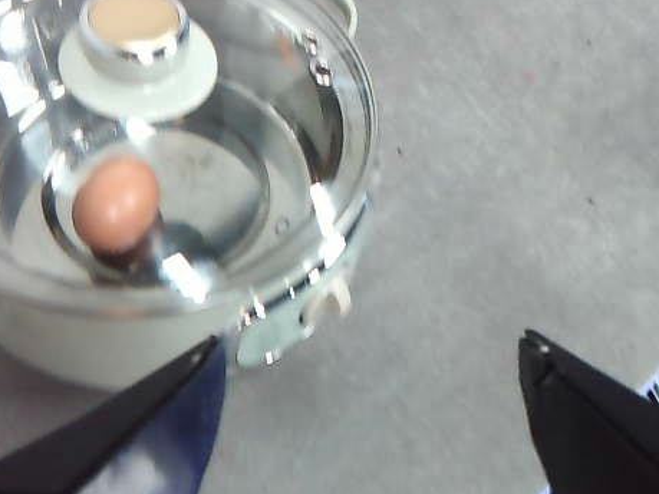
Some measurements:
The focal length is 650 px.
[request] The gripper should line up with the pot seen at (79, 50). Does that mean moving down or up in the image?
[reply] Up.
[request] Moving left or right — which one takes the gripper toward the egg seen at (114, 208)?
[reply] Left.
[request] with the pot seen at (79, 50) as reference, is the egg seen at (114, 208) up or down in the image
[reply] Down.
